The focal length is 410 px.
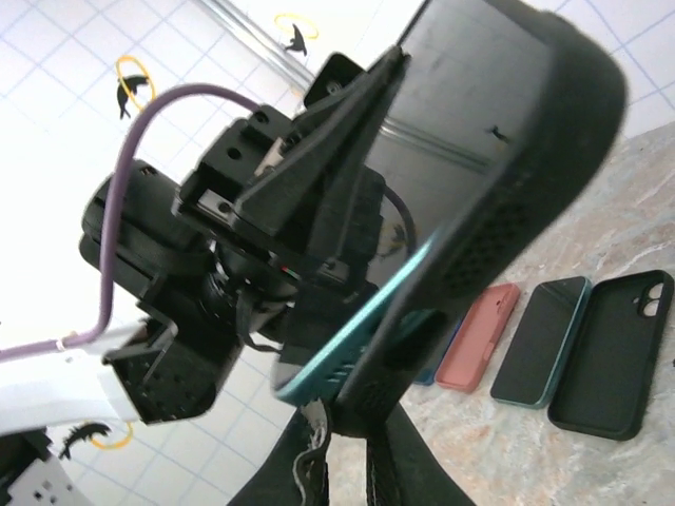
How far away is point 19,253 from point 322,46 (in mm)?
652

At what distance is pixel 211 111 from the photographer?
32.42 inches

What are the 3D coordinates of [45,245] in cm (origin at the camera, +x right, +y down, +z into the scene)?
(-51.8, -1.5, 71.5)

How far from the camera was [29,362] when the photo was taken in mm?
292

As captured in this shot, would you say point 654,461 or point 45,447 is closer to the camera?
point 654,461

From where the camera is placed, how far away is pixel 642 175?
46.2cm

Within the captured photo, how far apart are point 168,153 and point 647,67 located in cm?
75.7

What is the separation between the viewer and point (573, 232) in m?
0.500

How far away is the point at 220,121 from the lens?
0.827 m

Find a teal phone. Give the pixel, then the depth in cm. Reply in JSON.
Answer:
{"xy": [538, 343], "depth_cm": 41.2}

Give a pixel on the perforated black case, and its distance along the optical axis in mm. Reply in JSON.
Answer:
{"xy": [527, 158], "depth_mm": 39}

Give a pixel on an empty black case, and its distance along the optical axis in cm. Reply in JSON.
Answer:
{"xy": [617, 353], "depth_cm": 33.6}

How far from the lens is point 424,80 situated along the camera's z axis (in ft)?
0.304

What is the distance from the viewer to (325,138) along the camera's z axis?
0.471 ft

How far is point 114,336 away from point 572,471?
0.349 m

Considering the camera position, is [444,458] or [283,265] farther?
[444,458]

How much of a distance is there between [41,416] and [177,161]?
59.8 centimetres

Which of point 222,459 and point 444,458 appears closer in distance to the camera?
point 444,458

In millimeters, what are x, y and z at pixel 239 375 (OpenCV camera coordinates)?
(-194, 233, 785)

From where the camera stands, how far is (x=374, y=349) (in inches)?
2.29
